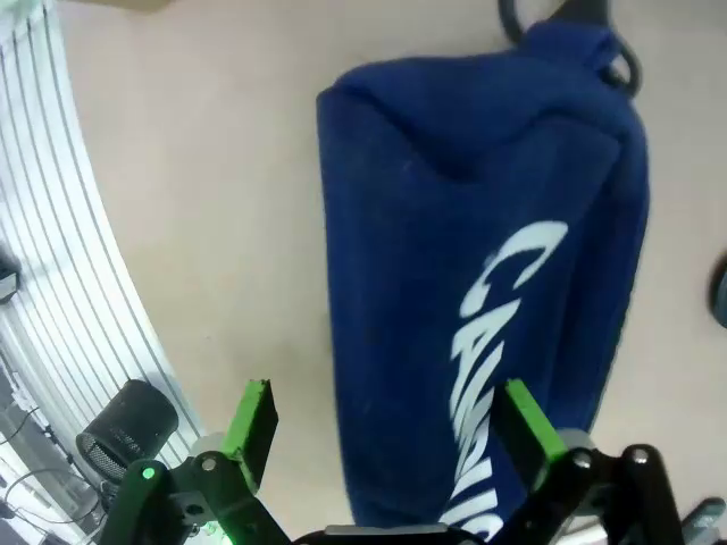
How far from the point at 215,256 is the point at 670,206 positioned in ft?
0.604

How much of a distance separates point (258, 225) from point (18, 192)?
0.392 m

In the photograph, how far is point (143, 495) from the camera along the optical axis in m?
0.078

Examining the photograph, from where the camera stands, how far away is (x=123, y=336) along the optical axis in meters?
0.384

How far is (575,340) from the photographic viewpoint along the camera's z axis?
12.9 centimetres

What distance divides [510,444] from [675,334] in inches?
3.86

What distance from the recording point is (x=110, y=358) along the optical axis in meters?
0.402

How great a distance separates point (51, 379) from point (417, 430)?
1.882 ft

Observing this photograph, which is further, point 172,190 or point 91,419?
point 91,419

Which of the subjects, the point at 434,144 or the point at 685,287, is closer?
the point at 434,144

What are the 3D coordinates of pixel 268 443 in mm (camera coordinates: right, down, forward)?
(-32, 55, 126)

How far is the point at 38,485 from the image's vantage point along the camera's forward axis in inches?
17.14

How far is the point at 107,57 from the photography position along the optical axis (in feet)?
0.441

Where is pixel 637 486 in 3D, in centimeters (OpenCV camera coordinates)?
(6.4, 4.9, 7.1)

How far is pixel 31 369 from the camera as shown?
0.452m

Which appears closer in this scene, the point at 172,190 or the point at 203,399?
the point at 172,190

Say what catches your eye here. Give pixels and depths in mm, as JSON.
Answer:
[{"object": "pouch", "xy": [490, 274], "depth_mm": 114}]

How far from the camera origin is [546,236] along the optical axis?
112 mm
